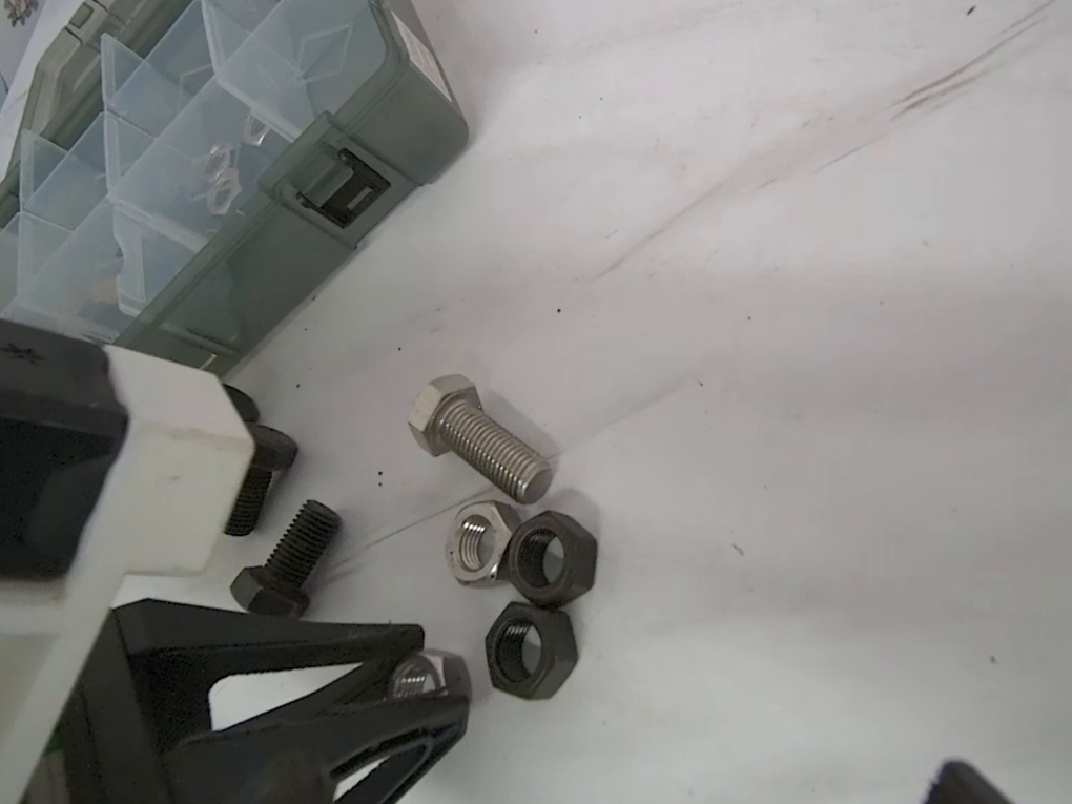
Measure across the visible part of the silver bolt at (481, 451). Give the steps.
Real span ≈ 5.1 cm
Edges: (422, 391), (532, 502)
Span in pixels = √((532 − 422)² + (502 − 391)²) = 156 px
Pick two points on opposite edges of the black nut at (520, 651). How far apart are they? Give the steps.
Real span ≈ 2.7 cm
Edges: (486, 651), (577, 651)
Span in pixels = 577 − 486 = 91 px
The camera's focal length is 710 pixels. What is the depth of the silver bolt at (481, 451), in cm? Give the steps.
Distance from the camera = focal length × real span ÷ span in pixels = 710 × 5.1 ÷ 156 = 23.2 cm
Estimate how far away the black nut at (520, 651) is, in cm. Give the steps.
Distance from the camera = focal length × real span ÷ span in pixels = 710 × 2.7 ÷ 91 = 21.1 cm
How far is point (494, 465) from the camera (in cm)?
22.3
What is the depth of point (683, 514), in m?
0.203
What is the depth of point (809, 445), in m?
0.191
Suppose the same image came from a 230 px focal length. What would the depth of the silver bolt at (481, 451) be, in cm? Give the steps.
Distance from the camera = focal length × real span ÷ span in pixels = 230 × 5.1 ÷ 156 = 7.5 cm
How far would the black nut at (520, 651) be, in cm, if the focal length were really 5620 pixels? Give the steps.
Distance from the camera = focal length × real span ÷ span in pixels = 5620 × 2.7 ÷ 91 = 166.7 cm
